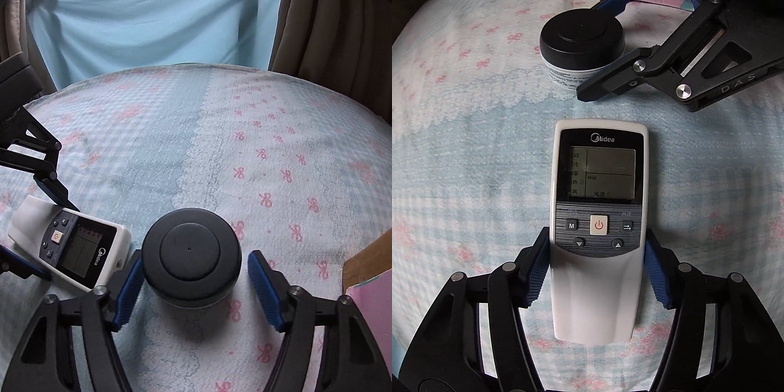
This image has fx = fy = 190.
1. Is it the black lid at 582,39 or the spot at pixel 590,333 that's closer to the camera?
the black lid at 582,39
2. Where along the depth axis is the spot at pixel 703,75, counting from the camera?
6.6 cm
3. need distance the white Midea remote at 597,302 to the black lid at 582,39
16.5 cm
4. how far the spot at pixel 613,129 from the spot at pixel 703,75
6.3 cm
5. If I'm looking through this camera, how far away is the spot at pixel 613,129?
10.7 cm
